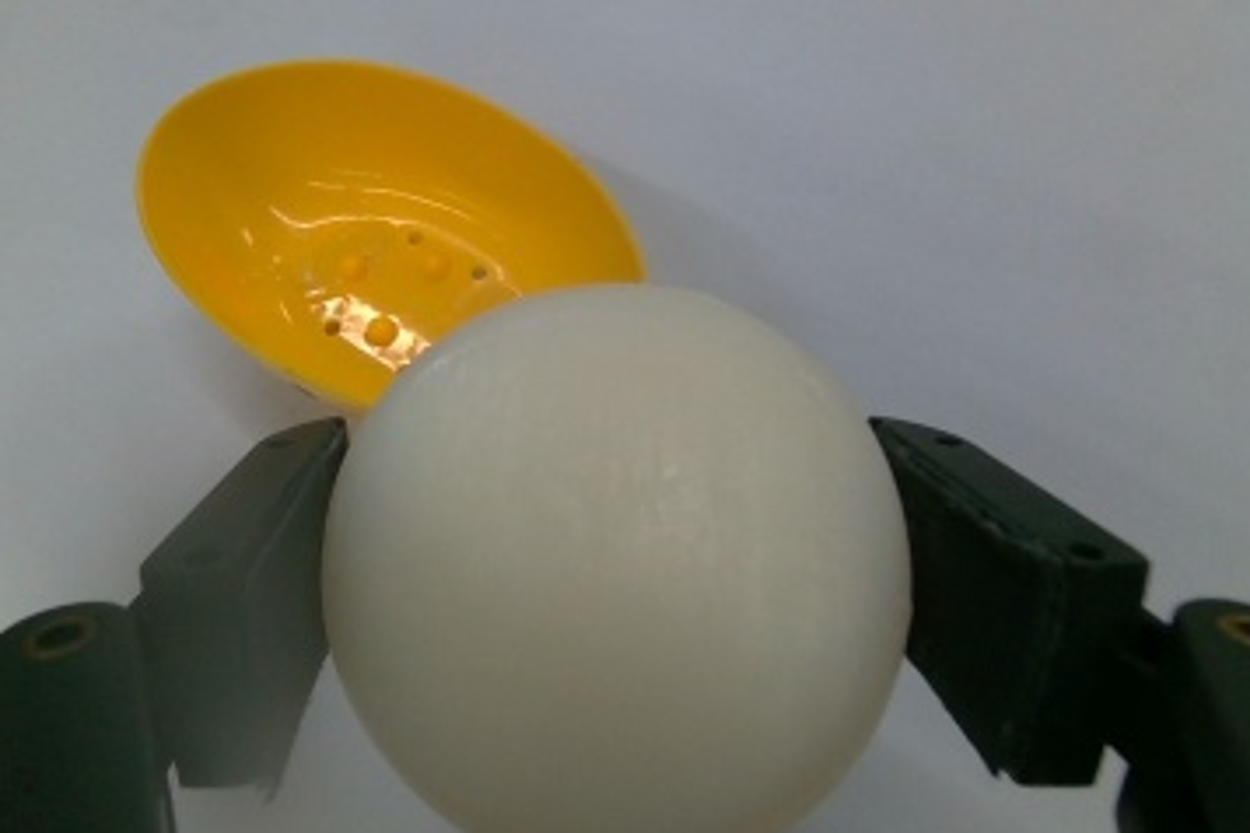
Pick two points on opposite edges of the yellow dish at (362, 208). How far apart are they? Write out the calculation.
True size ≈ 8.4 cm
Edges: (189, 292), (531, 130)
Size in the image = sqrt((531 - 189)^2 + (292 - 130)^2) = 378 px
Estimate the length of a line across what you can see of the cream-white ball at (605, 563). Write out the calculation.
True size ≈ 6.2 cm
Edges: (327, 563), (908, 563)
Size in the image = 908 - 327 = 581 px
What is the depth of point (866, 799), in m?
0.16
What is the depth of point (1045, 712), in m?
0.07
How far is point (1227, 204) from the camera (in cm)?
19.9
